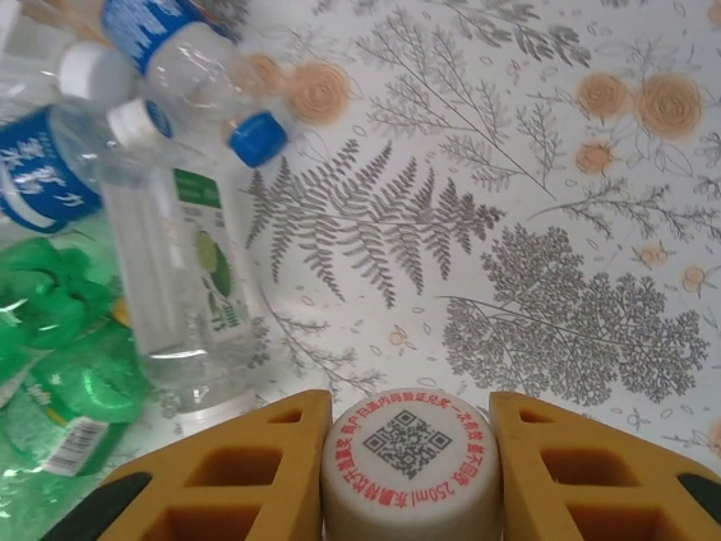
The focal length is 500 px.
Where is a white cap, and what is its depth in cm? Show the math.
Position in the image: (95, 74)
Edges: (90, 100), (106, 47)
Apparent size = sqrt((106 - 90)^2 + (100 - 47)^2) = 55 px
Real size: about 3.2 cm
Depth = focal length * real size / apparent size = 500 * 3.2 / 55 = 29.1 cm
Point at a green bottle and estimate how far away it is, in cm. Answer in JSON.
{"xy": [78, 400], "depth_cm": 26.2}
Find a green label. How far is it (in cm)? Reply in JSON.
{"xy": [197, 189], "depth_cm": 27.7}
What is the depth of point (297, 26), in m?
0.318
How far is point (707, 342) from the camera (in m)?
0.297
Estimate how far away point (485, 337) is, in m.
0.303
